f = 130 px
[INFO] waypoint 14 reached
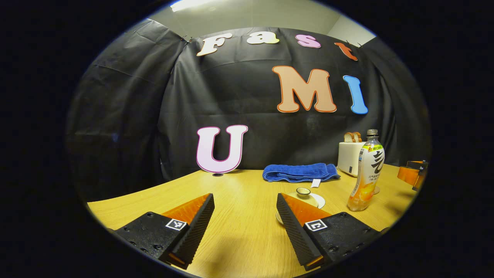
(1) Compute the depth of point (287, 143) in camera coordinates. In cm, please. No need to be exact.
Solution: 64 cm
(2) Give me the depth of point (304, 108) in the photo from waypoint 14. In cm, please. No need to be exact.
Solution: 60 cm
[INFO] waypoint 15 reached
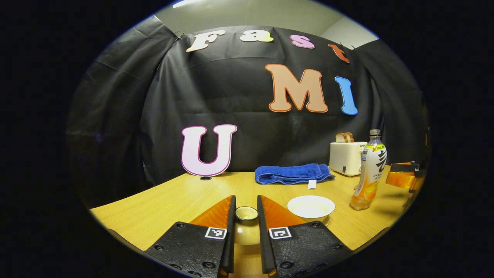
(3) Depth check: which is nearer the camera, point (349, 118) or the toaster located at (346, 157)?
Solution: The toaster located at (346, 157)
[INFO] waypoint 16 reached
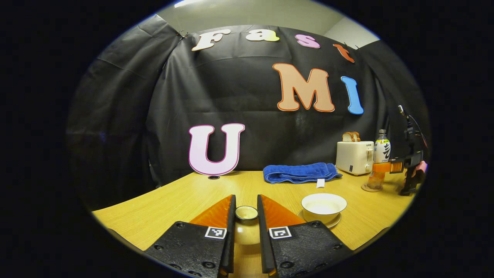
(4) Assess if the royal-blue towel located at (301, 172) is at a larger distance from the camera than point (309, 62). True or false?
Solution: False
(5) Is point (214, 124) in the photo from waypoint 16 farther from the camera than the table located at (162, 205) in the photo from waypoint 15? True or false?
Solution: True
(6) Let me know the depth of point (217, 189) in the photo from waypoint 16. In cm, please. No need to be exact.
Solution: 38 cm
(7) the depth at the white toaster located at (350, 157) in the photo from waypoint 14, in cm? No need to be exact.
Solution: 40 cm
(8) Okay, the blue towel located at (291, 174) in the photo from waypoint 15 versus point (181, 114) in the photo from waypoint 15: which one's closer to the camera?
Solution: The blue towel located at (291, 174) in the photo from waypoint 15
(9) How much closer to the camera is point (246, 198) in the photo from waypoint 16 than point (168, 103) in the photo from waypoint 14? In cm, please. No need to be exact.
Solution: 29 cm
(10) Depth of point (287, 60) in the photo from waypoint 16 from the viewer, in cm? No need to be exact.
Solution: 57 cm
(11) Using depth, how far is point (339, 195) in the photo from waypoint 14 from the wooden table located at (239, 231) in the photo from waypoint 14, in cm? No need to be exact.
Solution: 30 cm
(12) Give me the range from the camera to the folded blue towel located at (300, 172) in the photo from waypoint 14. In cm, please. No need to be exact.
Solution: 49 cm
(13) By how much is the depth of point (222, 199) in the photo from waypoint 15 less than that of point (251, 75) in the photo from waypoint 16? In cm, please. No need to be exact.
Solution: 27 cm
